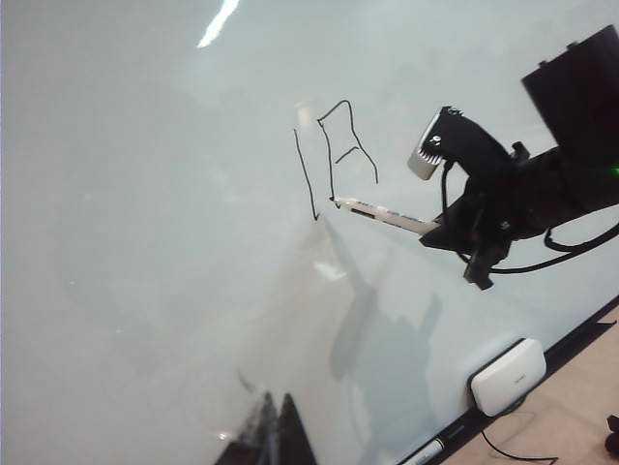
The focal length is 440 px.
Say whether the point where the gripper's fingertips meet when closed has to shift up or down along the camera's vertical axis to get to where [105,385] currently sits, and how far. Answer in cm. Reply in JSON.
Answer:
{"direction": "down", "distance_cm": 10.9}

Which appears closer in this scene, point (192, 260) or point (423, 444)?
point (192, 260)

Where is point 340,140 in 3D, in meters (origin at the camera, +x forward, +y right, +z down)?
(0.510, 0.027, -0.108)

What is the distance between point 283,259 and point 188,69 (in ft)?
0.717

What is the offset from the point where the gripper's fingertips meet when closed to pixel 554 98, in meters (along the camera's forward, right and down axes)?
(0.208, 0.172, -0.130)

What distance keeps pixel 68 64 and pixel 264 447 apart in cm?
41.9

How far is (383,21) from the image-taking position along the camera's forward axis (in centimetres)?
51.9

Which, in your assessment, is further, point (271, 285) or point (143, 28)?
point (271, 285)

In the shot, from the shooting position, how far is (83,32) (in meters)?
0.395

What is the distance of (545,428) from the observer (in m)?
1.382

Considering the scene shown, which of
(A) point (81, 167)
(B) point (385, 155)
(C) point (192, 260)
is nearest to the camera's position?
(A) point (81, 167)

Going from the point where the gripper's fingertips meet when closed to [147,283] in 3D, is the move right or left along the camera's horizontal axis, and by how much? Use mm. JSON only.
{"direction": "left", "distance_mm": 159}

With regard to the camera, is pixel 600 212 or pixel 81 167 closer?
pixel 81 167

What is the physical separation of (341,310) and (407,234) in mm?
129

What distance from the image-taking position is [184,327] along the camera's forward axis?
17.88 inches

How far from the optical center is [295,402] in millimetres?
515

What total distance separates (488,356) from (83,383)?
0.518 meters

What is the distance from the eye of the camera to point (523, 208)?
347mm

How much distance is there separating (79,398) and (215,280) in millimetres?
165

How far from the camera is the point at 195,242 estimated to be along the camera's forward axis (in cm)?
45.2

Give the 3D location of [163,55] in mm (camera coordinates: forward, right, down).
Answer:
(425, -148, -171)

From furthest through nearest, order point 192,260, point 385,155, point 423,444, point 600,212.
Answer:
point 600,212 → point 423,444 → point 385,155 → point 192,260

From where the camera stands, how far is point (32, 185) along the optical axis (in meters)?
0.389

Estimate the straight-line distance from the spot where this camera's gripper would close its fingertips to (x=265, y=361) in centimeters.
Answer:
41.7

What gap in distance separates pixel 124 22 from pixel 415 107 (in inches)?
13.16

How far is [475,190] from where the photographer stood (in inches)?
14.27

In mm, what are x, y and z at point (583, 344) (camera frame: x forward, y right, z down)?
(689, 415, 173)
